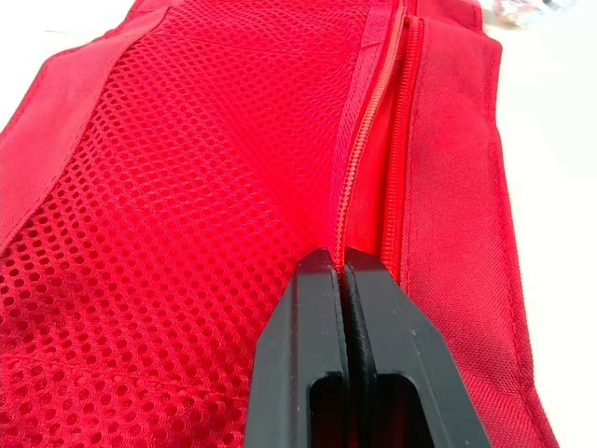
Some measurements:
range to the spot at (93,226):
0.109 m
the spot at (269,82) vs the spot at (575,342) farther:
the spot at (269,82)
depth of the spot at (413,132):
0.124 m
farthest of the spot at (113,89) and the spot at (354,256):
the spot at (113,89)
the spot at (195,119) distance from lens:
0.131 m
